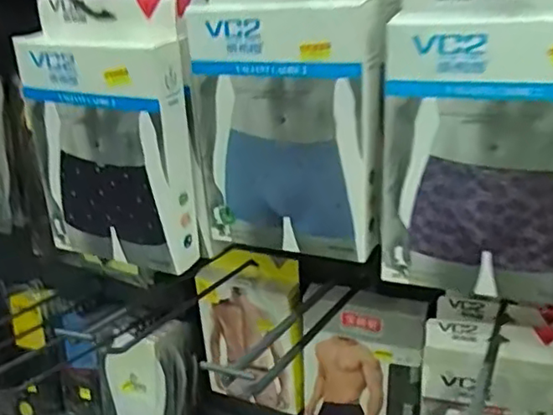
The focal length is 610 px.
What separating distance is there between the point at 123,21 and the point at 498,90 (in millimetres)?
261

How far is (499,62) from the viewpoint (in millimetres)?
363

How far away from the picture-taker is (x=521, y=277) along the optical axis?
0.41 metres

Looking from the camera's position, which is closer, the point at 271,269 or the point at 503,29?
the point at 503,29

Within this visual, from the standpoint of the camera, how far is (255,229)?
476 mm

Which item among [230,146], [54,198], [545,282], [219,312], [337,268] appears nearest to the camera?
[545,282]

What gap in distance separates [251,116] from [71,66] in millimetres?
134

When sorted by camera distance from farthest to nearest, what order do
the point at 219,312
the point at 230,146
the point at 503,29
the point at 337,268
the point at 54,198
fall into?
the point at 219,312 → the point at 337,268 → the point at 54,198 → the point at 230,146 → the point at 503,29

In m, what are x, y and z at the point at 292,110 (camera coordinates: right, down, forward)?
(0.011, -0.066, 0.419)

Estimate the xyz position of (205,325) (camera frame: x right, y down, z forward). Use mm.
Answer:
(-95, 158, 816)

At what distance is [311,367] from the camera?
74.7 cm

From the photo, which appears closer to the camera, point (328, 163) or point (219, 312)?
point (328, 163)

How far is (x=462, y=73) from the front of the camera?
14.74 inches

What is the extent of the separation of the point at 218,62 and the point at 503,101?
0.19 metres

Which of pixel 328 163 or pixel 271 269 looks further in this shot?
pixel 271 269

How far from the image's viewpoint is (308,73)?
1.335 ft

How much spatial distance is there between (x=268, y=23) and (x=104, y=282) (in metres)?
0.52

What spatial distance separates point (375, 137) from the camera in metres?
0.42

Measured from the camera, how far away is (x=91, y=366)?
0.88 m

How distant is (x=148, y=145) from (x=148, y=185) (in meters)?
0.03

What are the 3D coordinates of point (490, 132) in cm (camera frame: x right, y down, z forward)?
(13.0, -4.5, 38.0)

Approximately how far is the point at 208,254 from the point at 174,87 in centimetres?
15.6

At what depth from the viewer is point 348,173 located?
0.43 metres
